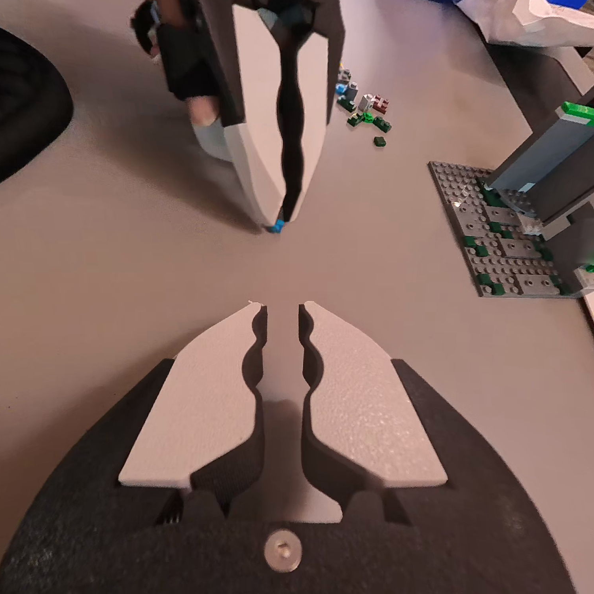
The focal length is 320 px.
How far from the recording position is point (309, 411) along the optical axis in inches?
3.00

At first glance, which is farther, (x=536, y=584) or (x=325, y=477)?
(x=325, y=477)

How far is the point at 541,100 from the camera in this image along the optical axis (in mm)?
417

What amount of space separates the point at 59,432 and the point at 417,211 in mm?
261

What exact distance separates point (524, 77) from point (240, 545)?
1.865 feet

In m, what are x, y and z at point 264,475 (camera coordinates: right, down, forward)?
(-0.015, 0.082, 0.136)

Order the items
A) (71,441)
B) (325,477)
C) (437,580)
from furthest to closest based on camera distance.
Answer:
(71,441) → (325,477) → (437,580)

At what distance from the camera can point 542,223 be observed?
0.276 meters

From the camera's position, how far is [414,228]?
24.6cm

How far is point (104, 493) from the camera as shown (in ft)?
0.182

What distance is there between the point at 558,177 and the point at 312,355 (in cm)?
28.3

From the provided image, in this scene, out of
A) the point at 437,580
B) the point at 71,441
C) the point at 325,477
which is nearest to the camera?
the point at 437,580

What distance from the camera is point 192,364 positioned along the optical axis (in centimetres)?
9.0

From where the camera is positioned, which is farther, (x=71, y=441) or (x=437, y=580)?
(x=71, y=441)

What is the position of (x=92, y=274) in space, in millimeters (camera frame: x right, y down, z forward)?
(-105, -10, 159)

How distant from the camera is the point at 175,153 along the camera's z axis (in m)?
0.215

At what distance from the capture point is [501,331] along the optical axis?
0.221 metres

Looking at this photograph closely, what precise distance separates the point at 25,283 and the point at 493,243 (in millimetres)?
300

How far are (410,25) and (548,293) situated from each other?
1.174 ft

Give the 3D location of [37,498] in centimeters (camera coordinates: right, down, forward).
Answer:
(-4.9, 3.8, 5.4)

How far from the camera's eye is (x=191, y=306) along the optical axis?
166 millimetres

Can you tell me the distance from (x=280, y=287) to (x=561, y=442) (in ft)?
0.632

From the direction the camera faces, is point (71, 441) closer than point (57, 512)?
No
